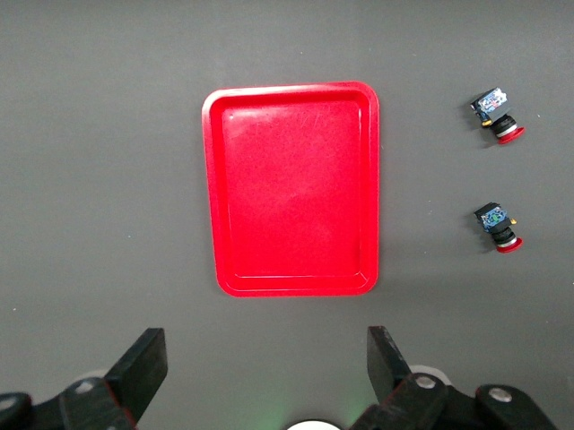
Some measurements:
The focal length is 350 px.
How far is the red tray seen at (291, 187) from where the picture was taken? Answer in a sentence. The distance between the lens and the red tray seen at (291, 187) is 56.5 cm.
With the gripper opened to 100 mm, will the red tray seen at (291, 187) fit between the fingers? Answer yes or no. No.
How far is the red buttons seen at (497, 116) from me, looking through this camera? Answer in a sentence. The distance from the camera to the red buttons seen at (497, 116) is 50.2 cm.
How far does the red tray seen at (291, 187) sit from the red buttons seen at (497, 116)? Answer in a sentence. The direct distance between the red buttons seen at (497, 116) and the red tray seen at (291, 187) works out to 32.1 cm.
